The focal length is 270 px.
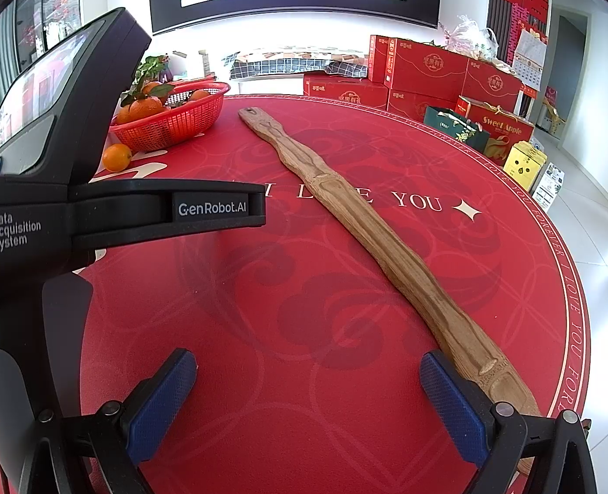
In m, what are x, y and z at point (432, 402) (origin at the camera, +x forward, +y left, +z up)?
(0.093, -0.056, -0.066)

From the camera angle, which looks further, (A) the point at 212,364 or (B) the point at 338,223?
(B) the point at 338,223

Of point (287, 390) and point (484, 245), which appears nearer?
point (287, 390)

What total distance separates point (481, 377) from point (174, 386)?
0.129 m

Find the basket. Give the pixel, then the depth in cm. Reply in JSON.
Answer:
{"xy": [174, 122], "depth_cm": 24.3}

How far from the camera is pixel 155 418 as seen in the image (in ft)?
0.215

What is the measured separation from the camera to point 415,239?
6.41 inches

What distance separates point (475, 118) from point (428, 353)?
4.539 feet

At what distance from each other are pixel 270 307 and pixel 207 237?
0.068 metres

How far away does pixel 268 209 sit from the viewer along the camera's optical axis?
18.3cm

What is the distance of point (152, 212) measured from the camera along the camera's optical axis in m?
0.073

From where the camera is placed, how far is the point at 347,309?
0.128 m

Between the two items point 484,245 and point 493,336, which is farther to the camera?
point 484,245

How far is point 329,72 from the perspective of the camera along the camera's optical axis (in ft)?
4.129

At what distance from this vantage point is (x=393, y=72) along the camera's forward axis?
1044mm

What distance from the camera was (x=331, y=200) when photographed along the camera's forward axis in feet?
0.575

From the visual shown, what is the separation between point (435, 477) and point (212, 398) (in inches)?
3.97

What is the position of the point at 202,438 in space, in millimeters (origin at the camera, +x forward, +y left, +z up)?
(83, 42, -77)
